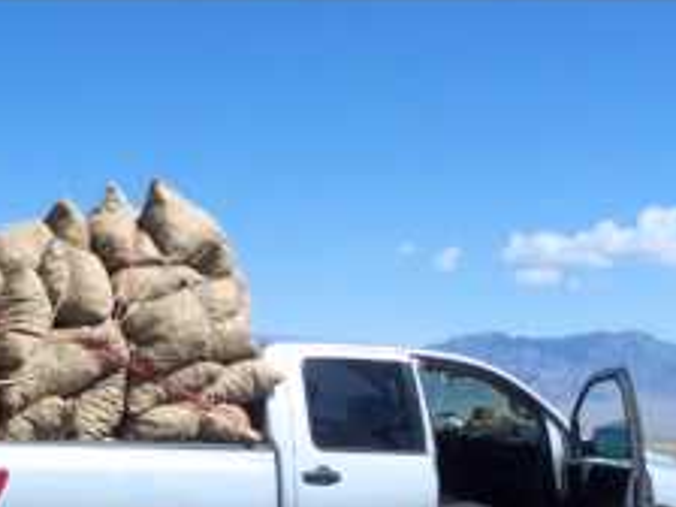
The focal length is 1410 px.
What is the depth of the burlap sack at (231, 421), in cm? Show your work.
Edge pixels: (203, 429), (261, 433)
True span ≈ 33.0 cm
Span in the image = √((261 - 203)² + (433 - 429)²) = 58 px
Depth = focal length × true span / span in the image = 1410 × 33.0 / 58 = 802.2 cm
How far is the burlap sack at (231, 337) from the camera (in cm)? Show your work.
Edge pixels: (209, 347), (258, 347)
True span ≈ 28.1 cm
Span in the image = 258 - 209 = 49 px
Depth = focal length × true span / span in the image = 1410 × 28.1 / 49 = 808.6 cm
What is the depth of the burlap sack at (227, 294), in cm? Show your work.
Edge pixels: (199, 296), (250, 296)
True span ≈ 29.7 cm
Span in the image = 250 - 199 = 51 px
Depth = focal length × true span / span in the image = 1410 × 29.7 / 51 = 821.1 cm
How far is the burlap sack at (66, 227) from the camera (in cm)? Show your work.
Edge pixels: (50, 206), (89, 249)
True span ≈ 34.0 cm
Span in the image = √((89 - 50)² + (249 - 206)²) = 58 px
Depth = focal length × true span / span in the image = 1410 × 34.0 / 58 = 826.6 cm
